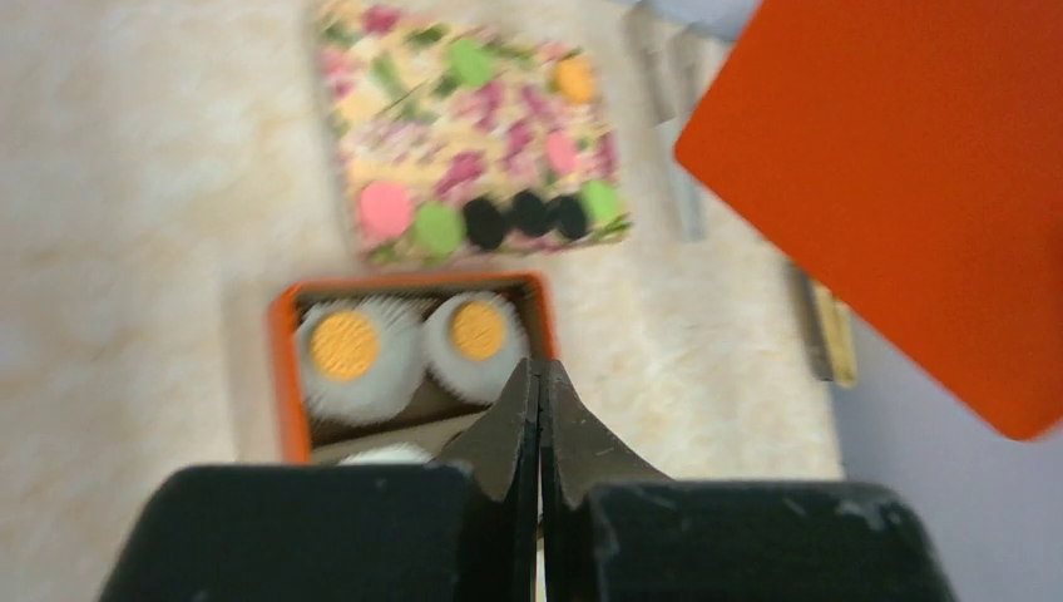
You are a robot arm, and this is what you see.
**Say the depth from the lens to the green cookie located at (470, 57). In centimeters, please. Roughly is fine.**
49 centimeters

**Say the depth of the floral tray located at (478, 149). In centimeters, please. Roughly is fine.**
49 centimeters

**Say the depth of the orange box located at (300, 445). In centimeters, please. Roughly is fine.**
32 centimeters

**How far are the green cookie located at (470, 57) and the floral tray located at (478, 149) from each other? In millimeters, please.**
89 millimeters

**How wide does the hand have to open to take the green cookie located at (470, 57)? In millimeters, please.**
45 millimeters

